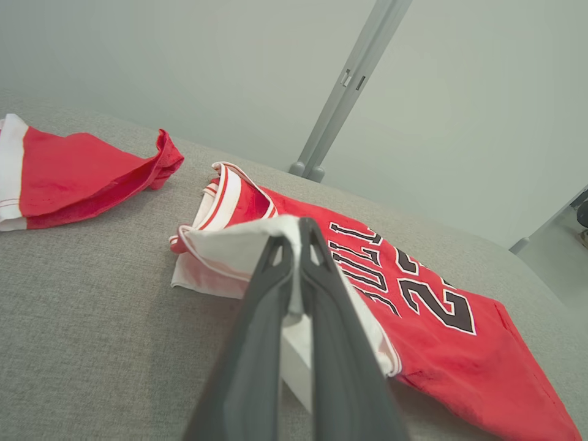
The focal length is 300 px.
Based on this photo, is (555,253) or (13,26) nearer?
(13,26)

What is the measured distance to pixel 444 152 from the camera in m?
0.784

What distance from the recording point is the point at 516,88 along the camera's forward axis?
0.687m

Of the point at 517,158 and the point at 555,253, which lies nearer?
the point at 517,158

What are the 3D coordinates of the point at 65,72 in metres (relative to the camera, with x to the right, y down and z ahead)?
(-0.424, -0.275, 0.522)

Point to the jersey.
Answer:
(433, 318)

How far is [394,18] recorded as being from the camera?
537 millimetres

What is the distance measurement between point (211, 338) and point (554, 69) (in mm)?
909

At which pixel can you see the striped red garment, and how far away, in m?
[66,177], 0.227 m

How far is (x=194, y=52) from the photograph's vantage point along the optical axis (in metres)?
0.534

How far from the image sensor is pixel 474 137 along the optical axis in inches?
30.12

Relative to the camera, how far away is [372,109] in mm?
669

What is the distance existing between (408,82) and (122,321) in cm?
67.9

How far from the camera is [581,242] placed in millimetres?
2255

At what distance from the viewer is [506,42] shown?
2.002 ft

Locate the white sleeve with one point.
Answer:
[225, 251]

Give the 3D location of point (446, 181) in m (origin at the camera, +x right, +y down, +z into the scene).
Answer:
(0.434, -0.112, 0.857)

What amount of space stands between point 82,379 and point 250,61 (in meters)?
0.557

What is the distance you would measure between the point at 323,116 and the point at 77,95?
0.496 metres
